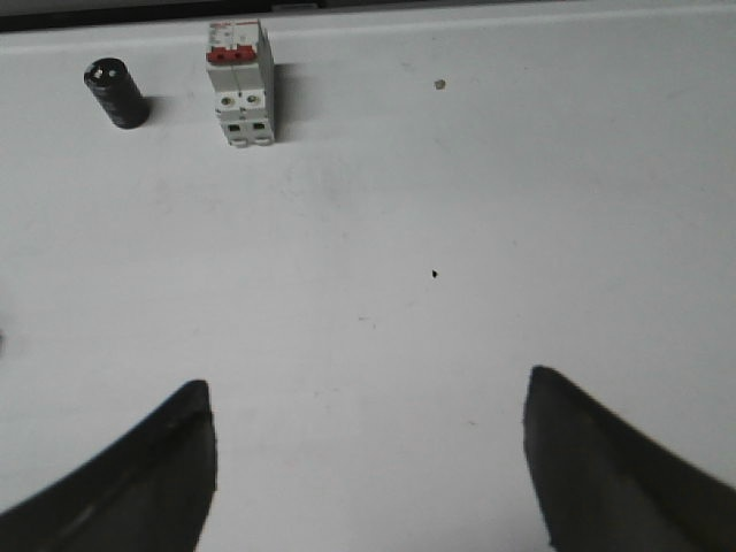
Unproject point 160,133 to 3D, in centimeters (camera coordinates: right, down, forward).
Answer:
(-15.6, -9.8, 43.5)

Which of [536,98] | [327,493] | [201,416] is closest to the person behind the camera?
[201,416]

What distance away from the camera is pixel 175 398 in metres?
0.103

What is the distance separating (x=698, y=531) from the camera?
6.1cm

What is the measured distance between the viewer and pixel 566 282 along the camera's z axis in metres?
0.381

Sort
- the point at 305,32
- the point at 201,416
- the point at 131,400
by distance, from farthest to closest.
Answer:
the point at 305,32 > the point at 131,400 > the point at 201,416

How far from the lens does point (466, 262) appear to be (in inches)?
15.28

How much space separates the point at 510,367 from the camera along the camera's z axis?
14.05 inches

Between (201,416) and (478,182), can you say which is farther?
(478,182)

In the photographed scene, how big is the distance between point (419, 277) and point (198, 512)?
0.292 meters

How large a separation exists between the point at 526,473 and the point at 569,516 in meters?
0.256

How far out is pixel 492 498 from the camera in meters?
0.324

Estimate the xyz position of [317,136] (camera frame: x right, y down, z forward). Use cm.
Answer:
(-3.6, -9.7, 43.7)

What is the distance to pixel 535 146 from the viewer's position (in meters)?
0.430

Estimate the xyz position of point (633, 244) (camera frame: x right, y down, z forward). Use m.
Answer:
(0.185, -0.013, 0.392)

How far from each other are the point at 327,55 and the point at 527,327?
273mm

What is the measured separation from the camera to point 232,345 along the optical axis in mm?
366

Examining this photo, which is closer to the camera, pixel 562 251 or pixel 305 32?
pixel 562 251

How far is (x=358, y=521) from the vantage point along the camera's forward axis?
32.0 cm

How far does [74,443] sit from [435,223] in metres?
0.268

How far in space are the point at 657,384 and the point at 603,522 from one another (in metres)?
0.308

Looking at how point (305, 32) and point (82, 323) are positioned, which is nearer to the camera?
point (82, 323)

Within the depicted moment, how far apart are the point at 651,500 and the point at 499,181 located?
36.6 cm
